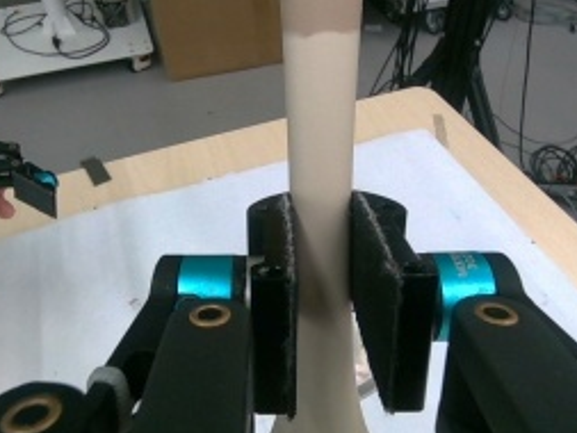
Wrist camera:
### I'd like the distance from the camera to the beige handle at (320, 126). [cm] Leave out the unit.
9.4

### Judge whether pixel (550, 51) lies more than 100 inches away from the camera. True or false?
false

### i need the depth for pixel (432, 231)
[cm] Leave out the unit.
47.8

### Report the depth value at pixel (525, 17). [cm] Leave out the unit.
223.2

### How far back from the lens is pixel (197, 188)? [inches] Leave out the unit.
20.7

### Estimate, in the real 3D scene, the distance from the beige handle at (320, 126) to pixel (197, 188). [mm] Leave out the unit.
445

